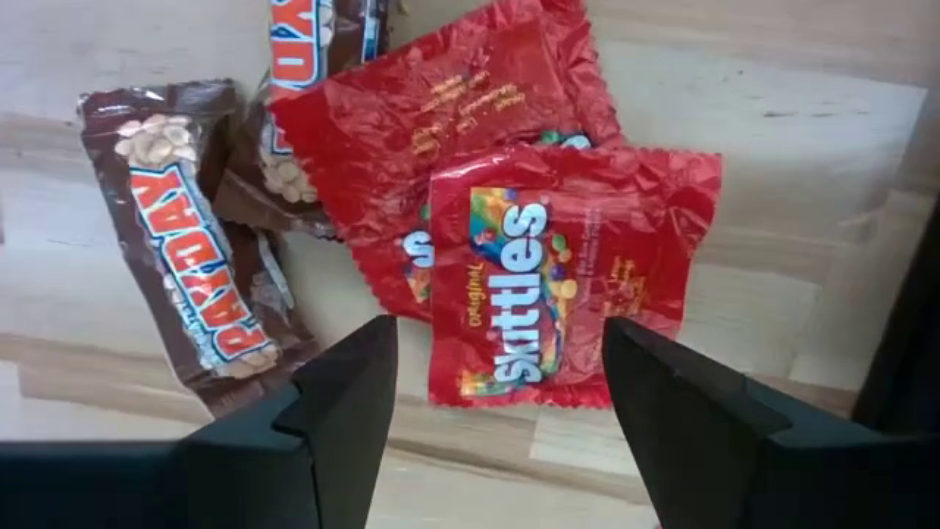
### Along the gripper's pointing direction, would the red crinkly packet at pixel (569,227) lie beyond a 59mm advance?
no

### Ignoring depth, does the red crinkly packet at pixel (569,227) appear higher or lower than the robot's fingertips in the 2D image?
higher

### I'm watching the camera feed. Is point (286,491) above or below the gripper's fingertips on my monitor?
below

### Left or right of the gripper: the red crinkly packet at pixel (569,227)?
right

